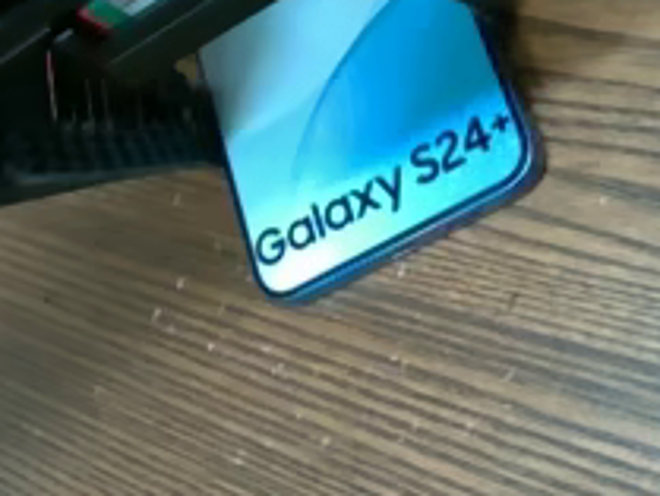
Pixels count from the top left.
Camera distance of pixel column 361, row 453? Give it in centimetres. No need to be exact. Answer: 23 centimetres.
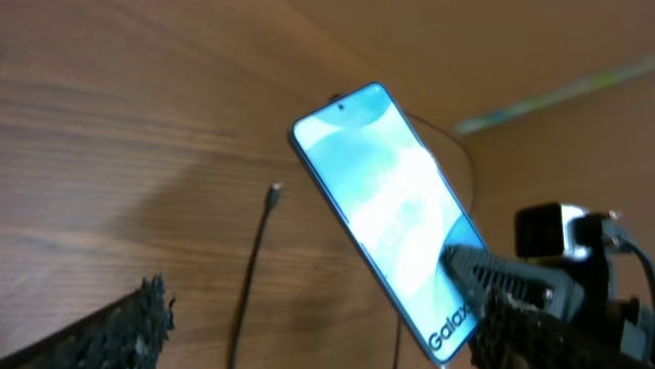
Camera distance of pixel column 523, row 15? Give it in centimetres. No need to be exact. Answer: 57 centimetres.
